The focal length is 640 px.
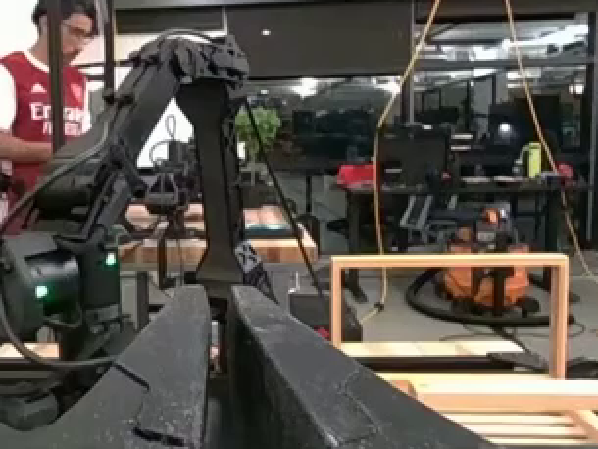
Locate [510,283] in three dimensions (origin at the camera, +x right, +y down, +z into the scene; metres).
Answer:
(1.072, 0.304, 3.621)

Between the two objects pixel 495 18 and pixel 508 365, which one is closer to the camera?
pixel 508 365

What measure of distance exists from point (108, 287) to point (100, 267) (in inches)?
0.78

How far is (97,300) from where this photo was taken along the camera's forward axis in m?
0.525

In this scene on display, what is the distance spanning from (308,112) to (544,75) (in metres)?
1.649

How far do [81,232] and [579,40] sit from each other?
499.1cm

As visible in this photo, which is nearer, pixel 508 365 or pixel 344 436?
pixel 344 436

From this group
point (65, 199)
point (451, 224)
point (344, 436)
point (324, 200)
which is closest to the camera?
point (344, 436)

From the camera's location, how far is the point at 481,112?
482.8cm

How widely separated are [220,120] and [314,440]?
2.136ft

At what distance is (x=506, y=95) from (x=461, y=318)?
1934mm

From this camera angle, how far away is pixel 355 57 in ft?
15.428

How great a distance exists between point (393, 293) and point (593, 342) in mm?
1098

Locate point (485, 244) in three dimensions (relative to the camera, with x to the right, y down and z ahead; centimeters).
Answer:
(101.6, 10.7, 387.7)

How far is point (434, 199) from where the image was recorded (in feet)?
12.936

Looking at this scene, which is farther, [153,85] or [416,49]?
[416,49]

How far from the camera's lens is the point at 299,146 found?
184.70 inches

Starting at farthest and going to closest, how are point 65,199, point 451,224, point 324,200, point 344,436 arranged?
point 324,200 > point 451,224 > point 65,199 > point 344,436

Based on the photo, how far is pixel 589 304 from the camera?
410.1 cm

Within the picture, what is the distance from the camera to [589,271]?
4.700 m

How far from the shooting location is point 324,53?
4.679 m

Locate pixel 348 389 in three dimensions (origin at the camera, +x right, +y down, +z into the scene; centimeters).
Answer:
(0.5, 1.8, 7.3)

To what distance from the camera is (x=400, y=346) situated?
0.915 meters
